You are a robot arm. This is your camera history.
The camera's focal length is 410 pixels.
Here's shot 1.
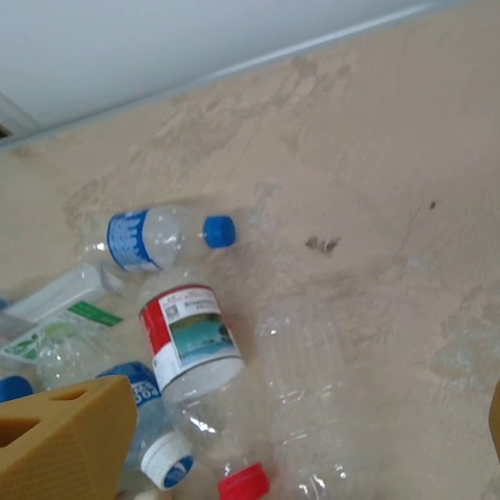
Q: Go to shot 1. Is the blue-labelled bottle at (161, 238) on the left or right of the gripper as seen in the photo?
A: left
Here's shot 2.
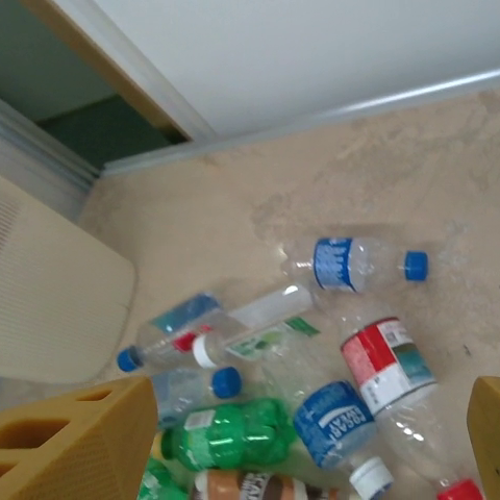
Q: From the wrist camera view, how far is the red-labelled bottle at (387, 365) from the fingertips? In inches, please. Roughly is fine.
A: ~10 inches
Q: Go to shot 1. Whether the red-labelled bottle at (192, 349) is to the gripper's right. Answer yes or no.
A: no
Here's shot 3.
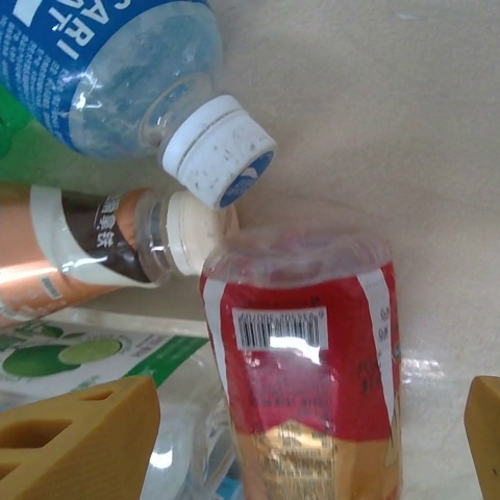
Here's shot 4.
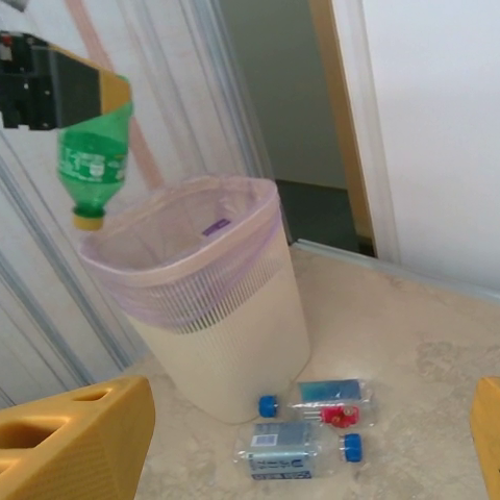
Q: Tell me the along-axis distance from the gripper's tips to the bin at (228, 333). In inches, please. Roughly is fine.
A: ~14 inches
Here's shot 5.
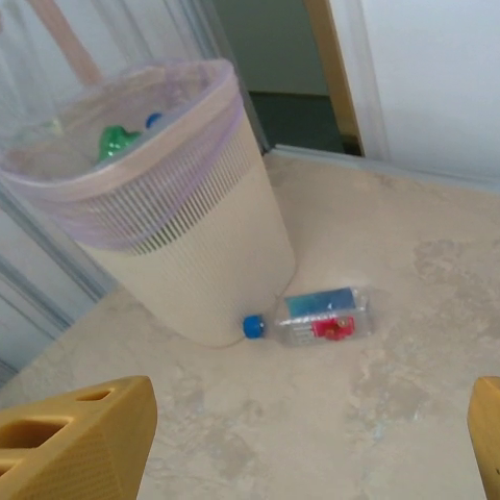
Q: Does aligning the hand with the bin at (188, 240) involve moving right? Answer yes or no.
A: no
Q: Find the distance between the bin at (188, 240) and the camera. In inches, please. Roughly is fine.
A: ~17 inches
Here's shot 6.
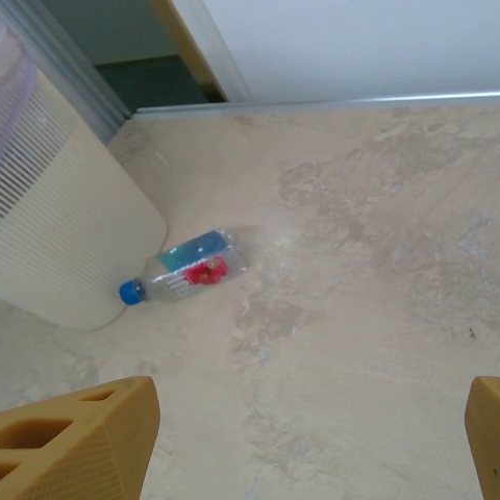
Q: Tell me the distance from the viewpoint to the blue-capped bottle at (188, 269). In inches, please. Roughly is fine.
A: ~20 inches
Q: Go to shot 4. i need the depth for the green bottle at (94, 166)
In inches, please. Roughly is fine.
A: ~15 inches
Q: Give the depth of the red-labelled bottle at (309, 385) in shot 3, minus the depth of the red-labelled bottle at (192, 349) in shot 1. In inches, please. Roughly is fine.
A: -7 inches
